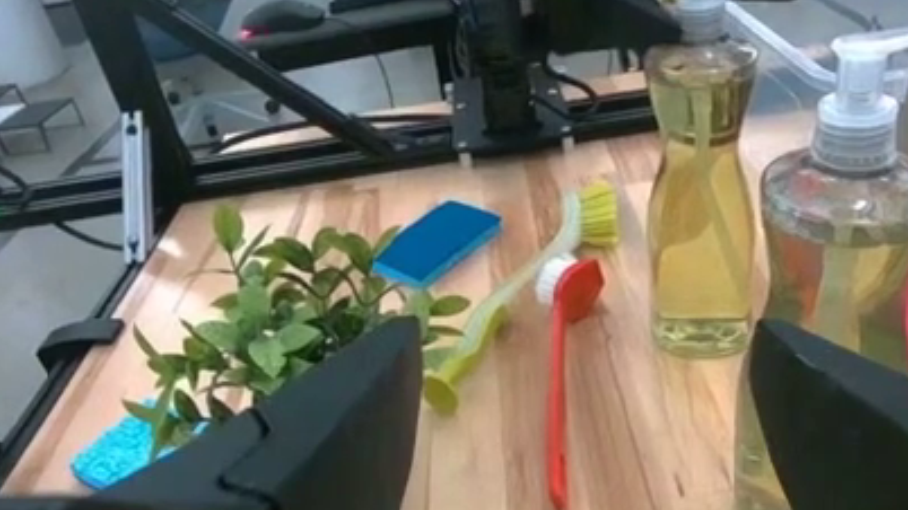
If the photo is revealed on screen with a downward wipe, which of the bottle at (705, 68) or the cap at (857, 150) shows up first?
1. the bottle 2. the cap
1.
If a cursor that belongs on the bottle at (705, 68) sat on the cap at (857, 150) instead, which way would it be off, left or right?
1. right 2. left
1.
Is the claim 'the cap at (857, 150) is nearer the camera than the bottle at (705, 68)' true?
1. yes 2. no
1.
After a 180-degree roll of the camera about its lens axis, is the bottle at (705, 68) pictured to the right or left of the cap at (857, 150)?
1. right 2. left
1.
If the bottle at (705, 68) and the cap at (857, 150) swapped places, would the bottle at (705, 68) look smaller to the camera afterward?
1. no 2. yes
1.
